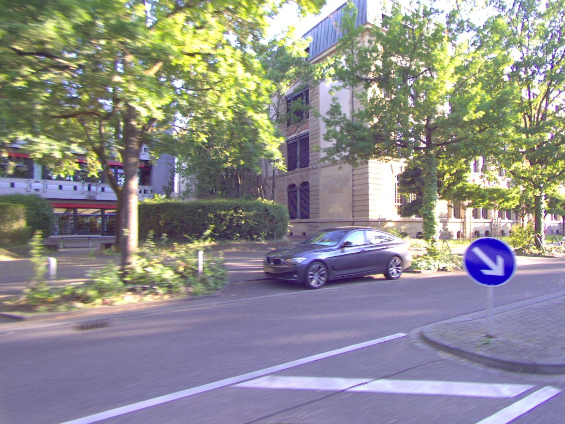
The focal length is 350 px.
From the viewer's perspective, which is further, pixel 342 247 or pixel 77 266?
pixel 77 266

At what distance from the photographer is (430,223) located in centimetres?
1360

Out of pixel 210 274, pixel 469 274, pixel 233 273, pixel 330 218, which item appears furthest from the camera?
pixel 330 218

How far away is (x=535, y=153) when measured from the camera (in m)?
16.2

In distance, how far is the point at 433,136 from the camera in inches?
570

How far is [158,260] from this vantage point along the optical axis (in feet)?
26.4

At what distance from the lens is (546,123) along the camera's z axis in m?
16.8

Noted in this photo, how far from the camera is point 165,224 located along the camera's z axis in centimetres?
1798

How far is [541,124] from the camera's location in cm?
1519

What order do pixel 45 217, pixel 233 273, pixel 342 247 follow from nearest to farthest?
pixel 342 247
pixel 233 273
pixel 45 217

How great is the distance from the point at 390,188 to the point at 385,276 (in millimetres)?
20023

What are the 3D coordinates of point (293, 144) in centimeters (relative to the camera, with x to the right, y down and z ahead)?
(120, -673, 3608)

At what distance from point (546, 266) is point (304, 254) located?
9.50 m

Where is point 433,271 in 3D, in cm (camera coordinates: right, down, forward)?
(490, 187, 1119)

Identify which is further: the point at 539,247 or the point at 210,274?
the point at 539,247

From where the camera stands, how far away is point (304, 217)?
33.7 metres

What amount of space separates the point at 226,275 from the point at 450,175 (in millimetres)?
16125

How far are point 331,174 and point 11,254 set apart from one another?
23257 mm

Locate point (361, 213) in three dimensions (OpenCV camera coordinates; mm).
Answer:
(6274, 138, 27488)

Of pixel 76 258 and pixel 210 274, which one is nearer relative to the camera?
pixel 210 274

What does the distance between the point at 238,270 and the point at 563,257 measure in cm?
1508

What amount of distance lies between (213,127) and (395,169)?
76.1 ft

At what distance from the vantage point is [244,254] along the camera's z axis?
1536cm
